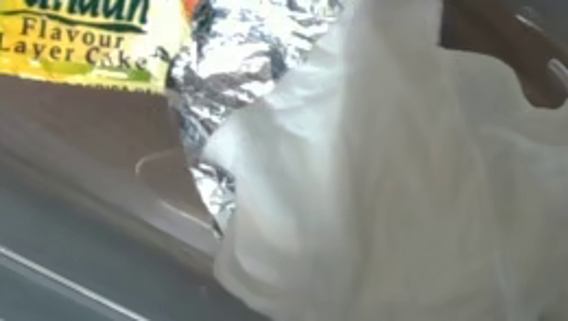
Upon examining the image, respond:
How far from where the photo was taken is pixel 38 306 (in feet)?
0.709

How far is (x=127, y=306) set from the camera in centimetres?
21.6

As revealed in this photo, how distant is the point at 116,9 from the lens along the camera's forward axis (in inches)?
8.01

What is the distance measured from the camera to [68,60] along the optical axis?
207 mm

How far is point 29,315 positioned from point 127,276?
0.028 metres

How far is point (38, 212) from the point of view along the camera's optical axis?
0.708 feet

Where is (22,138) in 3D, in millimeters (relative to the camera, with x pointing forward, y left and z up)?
(216, 71, 6)

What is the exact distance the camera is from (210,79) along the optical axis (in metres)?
0.204

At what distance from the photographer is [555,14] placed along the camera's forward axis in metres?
0.207

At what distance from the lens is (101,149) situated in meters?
0.215

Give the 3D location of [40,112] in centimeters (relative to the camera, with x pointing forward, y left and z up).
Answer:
(21.6, 6.6, 1.4)

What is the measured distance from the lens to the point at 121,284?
216 millimetres

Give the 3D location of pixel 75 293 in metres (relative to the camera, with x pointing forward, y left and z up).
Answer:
(0.216, 0.057, -0.038)
